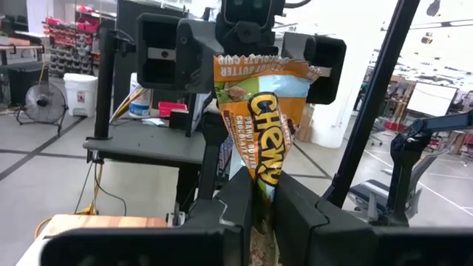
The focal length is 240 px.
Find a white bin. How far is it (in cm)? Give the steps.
Location: (79, 83)
Endpoints: (78, 115), (80, 74)
Span in pixels = √((80 − 78)² + (115 − 74)²) = 41 px
Real span ≈ 59.4 cm
Distance = focal length × real span / span in pixels = 240 × 59.4 / 41 = 347.7 cm
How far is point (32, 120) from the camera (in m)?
3.10
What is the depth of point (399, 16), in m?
0.48
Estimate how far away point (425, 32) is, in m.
3.99
